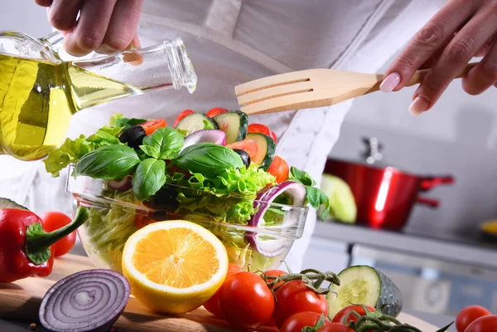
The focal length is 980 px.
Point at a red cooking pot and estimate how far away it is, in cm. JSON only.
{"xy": [384, 190], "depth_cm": 183.4}
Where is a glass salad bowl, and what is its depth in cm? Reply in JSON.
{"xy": [187, 205], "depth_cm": 75.8}
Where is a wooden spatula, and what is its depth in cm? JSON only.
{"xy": [312, 89], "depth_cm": 85.6}
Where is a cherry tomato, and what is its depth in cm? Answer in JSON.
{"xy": [246, 300], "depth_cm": 71.1}
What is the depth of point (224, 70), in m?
1.075
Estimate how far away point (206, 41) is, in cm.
106.8
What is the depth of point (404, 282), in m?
1.803
